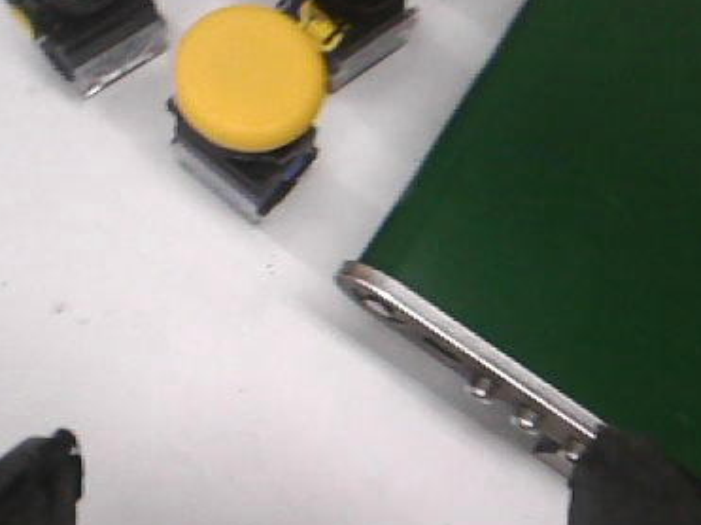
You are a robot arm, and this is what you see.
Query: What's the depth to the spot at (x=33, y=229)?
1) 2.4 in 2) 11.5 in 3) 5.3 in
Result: 2
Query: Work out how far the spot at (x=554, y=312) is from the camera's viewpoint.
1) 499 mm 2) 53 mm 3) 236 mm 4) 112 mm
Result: 3
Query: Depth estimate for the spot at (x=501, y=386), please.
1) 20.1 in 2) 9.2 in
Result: 2
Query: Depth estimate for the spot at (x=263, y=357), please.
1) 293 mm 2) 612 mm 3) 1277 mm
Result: 1
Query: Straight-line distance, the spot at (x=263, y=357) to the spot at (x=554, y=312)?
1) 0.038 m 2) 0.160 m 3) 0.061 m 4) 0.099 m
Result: 4
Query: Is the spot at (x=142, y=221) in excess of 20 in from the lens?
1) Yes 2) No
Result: 2
